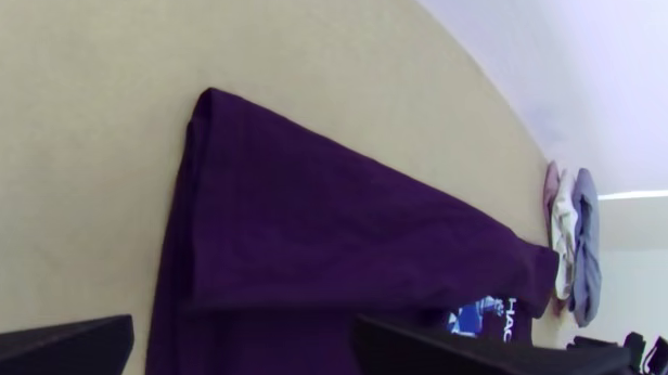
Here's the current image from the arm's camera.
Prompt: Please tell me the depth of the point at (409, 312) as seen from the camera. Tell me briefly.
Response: The depth of the point at (409, 312) is 12.3 inches.

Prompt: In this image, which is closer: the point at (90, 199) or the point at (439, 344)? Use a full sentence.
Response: Between the point at (90, 199) and the point at (439, 344), the lens is nearest to the point at (439, 344).

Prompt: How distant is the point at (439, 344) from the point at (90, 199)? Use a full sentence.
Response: Taking depth into account, the point at (90, 199) and the point at (439, 344) are 6.8 inches apart.

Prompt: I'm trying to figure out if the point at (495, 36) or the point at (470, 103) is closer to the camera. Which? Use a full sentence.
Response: Between the point at (470, 103) and the point at (495, 36), the nearer to the camera turns out to be the point at (470, 103).

